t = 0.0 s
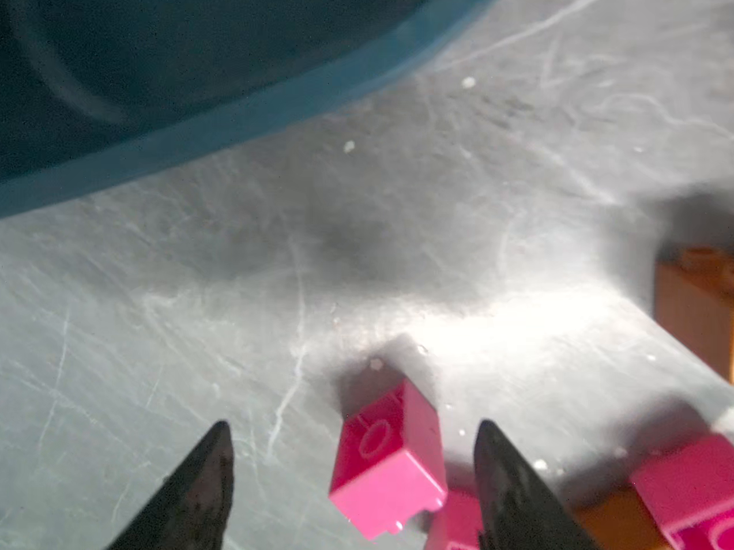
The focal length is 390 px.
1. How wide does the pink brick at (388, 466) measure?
4.0 cm
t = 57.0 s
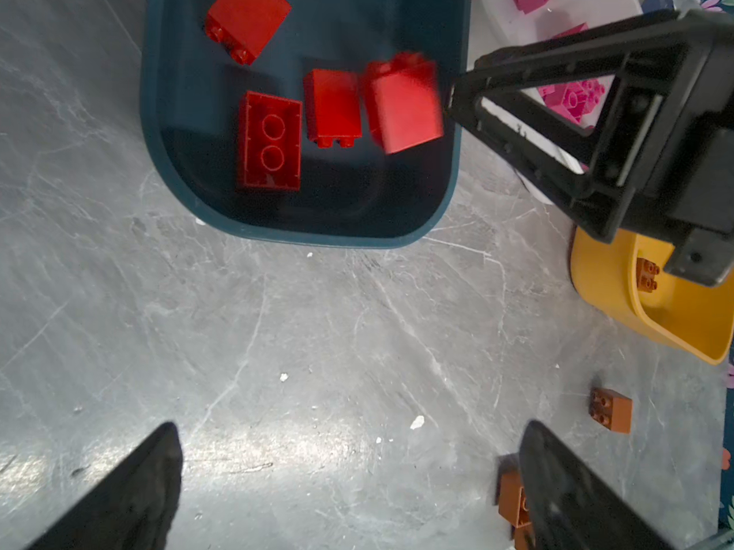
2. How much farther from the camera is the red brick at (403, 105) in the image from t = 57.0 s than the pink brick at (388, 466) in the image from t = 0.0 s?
9.2 cm
